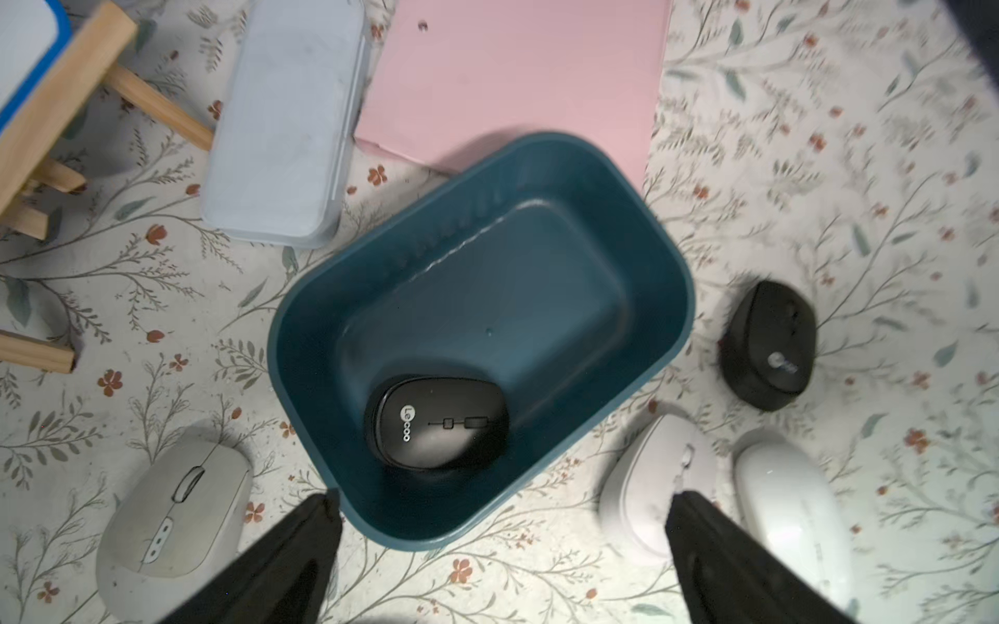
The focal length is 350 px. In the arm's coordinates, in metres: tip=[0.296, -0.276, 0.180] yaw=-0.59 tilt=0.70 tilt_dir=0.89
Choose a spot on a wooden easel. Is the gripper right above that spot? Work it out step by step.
Wooden easel: at (88, 66)
Going straight down, the gripper lands at: (483, 446)
Offset right in the image ≈ -0.226 m
Offset up in the image ≈ 0.200 m
Image right, in the arm's axes = (cos(yaw), sin(yaw)) = (cos(-0.59), sin(-0.59)) = (0.831, -0.556)
Image up, in the arm's axes = (-sin(yaw), cos(yaw)) = (0.556, 0.831)
Move = offset right × image right + offset up × image up = -0.226 × (0.831, -0.556) + 0.200 × (0.556, 0.831) = (-0.077, 0.292) m
Goal = tip + move = (0.296, -0.276) + (-0.077, 0.292) = (0.219, 0.016) m
Distance to move = √((-0.077)² + 0.292²) = 0.302 m
Lined up (within 0.02 m)? 0.302 ≥ 0.02, so no
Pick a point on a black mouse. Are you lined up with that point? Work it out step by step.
Black mouse: at (768, 343)
Going straight down, the gripper lands at: (483, 446)
Offset right in the image ≈ 0.204 m
Offset up in the image ≈ 0.064 m
Image right, in the arm's axes = (cos(yaw), sin(yaw)) = (cos(-0.59), sin(-0.59)) = (0.831, -0.556)
Image up, in the arm's axes = (-sin(yaw), cos(yaw)) = (0.556, 0.831)
Move = offset right × image right + offset up × image up = 0.204 × (0.831, -0.556) + 0.064 × (0.556, 0.831) = (0.205, -0.060) m
Goal = tip + move = (0.296, -0.276) + (0.205, -0.060) = (0.501, -0.336) m
Distance to move = √(0.205² + (-0.060)²) = 0.214 m
Lined up (within 0.02 m)? 0.214 ≥ 0.02, so no
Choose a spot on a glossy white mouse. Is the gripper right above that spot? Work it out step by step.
Glossy white mouse: at (789, 505)
Going straight down, the gripper lands at: (483, 446)
Offset right in the image ≈ 0.204 m
Offset up in the image ≈ -0.037 m
Image right, in the arm's axes = (cos(yaw), sin(yaw)) = (cos(-0.59), sin(-0.59)) = (0.831, -0.556)
Image up, in the arm's axes = (-sin(yaw), cos(yaw)) = (0.556, 0.831)
Move = offset right × image right + offset up × image up = 0.204 × (0.831, -0.556) + (-0.037) × (0.556, 0.831) = (0.149, -0.144) m
Goal = tip + move = (0.296, -0.276) + (0.149, -0.144) = (0.445, -0.420) m
Distance to move = √(0.149² + (-0.144)²) = 0.207 m
Lined up (within 0.02 m)? 0.207 ≥ 0.02, so no
